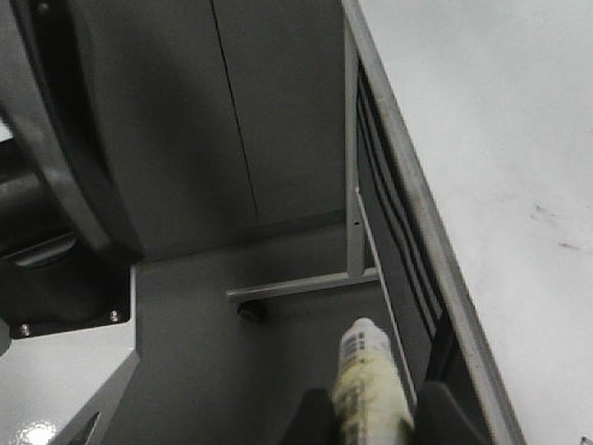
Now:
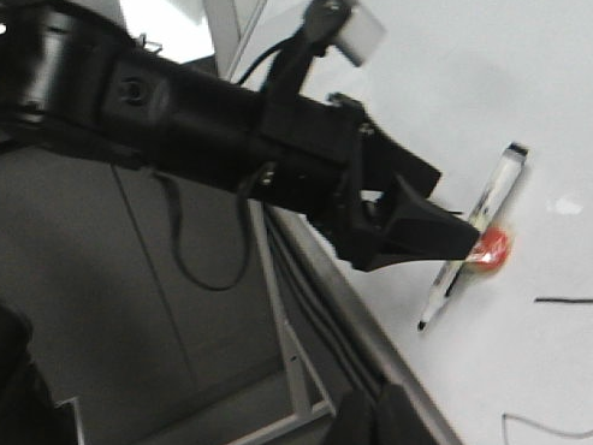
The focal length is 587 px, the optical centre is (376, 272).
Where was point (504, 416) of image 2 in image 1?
[584, 439]
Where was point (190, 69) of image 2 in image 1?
moved
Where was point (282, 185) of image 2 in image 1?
moved
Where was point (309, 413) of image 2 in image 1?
[361, 275]
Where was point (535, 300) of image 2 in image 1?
out of view
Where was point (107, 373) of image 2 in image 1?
[176, 187]
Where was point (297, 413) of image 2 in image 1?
[349, 272]
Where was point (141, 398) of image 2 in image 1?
[205, 217]
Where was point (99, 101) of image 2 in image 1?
moved
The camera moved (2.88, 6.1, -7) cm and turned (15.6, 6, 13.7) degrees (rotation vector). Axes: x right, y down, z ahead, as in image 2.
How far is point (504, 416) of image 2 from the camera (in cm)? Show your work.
Same point in image 1: (584, 439)
Lens distortion: small
Corrected for the turn = (584, 439) rotated by (-15.6, -6, -13.7) degrees = (592, 565)
Disparity in y = 565 - 416 = 149 px
Pixels from centre = 565 - 272 = 293 px
Depth = (focal length × move down - pixels from centre × move ahead) / disparity = (587 × 6.1 - 293 × (-7)) / 149 = (3580.7 - (-2051)) / 149 = 5631.7 / 149 = 37.8 cm
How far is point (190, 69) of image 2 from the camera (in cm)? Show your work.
Same point in image 1: it moved, so can't triangulate
Depth ≈ 28.9 cm
